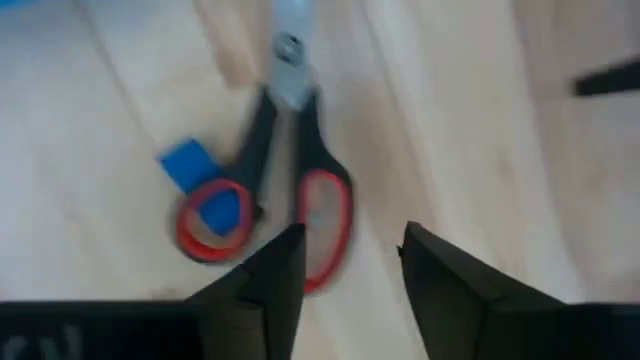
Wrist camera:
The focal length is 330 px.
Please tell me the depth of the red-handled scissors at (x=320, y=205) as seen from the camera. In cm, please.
Estimated at 17 centimeters.
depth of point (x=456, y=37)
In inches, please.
Close to 7 inches.
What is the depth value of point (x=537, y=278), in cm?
19 centimeters.
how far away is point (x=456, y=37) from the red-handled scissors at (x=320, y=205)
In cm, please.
Estimated: 11 centimeters.
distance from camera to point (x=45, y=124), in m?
It's roughly 0.15 meters from the lens.
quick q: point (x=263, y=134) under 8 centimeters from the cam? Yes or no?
no
